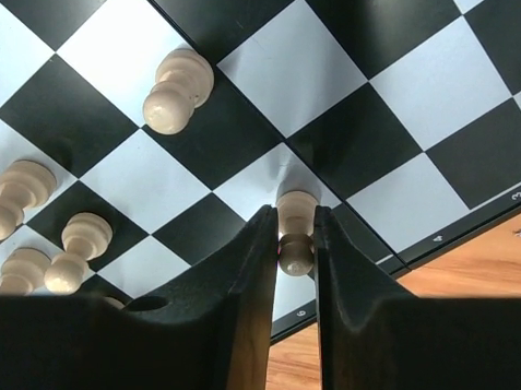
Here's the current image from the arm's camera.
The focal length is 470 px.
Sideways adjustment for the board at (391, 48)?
Maybe 0.028 m right.

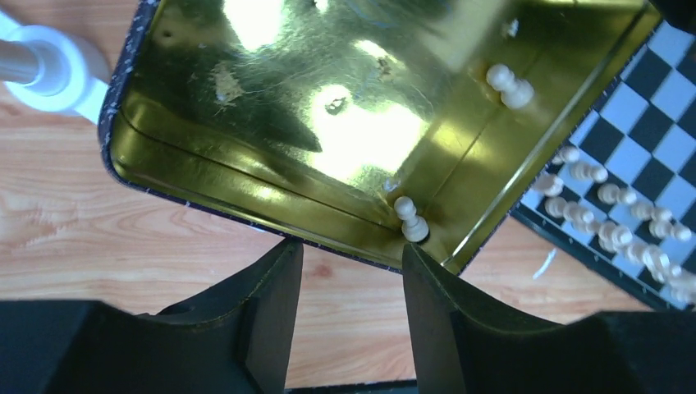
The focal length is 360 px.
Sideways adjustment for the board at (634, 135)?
Maybe 0.238 m right.

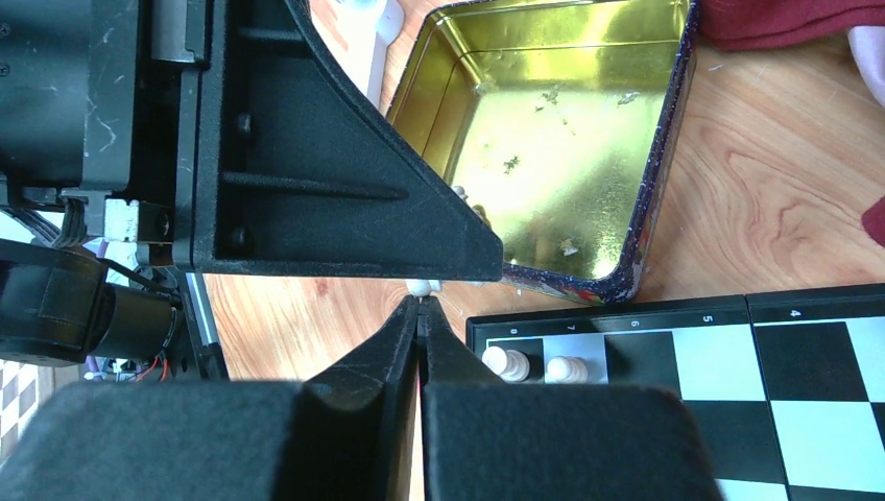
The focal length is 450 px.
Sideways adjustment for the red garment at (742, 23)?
Maybe 0.162 m right.

